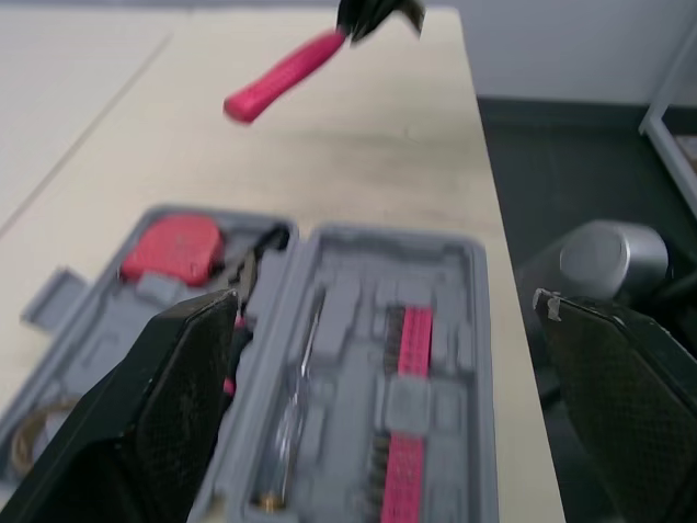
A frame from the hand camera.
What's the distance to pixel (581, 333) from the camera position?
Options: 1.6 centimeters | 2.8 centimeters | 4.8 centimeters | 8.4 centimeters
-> 8.4 centimeters
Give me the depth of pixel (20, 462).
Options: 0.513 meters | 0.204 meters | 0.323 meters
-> 0.204 meters
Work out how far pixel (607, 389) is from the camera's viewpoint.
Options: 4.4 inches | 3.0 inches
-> 3.0 inches
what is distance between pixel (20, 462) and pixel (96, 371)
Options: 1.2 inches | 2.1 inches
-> 2.1 inches
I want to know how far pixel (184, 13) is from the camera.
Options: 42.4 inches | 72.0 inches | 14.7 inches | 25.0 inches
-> 25.0 inches
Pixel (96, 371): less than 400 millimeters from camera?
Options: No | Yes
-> Yes
